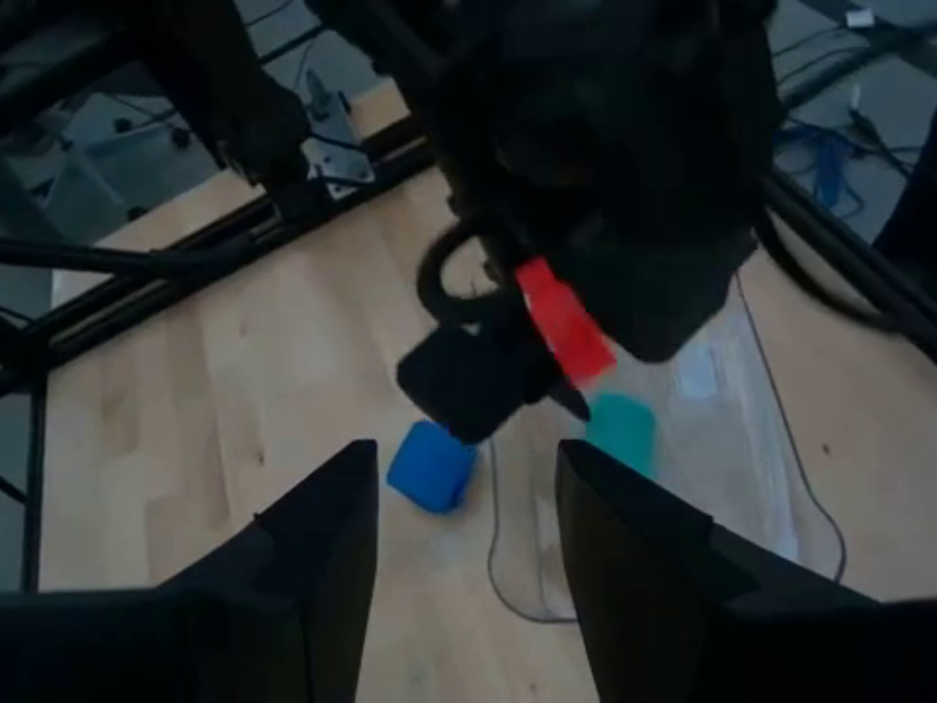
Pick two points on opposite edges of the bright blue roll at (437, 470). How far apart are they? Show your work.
Real size ≈ 5.5 cm
Edge pixels: (401, 447), (465, 489)
Apparent size = √((465 - 401)² + (489 - 447)²) = 77 px
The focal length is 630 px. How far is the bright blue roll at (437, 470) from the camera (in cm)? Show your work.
Depth = focal length × real size / apparent size = 630 × 5.5 / 77 = 45.0 cm
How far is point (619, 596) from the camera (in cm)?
7.7
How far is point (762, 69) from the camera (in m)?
0.176
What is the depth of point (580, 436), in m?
0.470
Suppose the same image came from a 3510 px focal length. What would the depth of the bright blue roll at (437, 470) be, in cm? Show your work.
Depth = focal length × real size / apparent size = 3510 × 5.5 / 77 = 250.7 cm
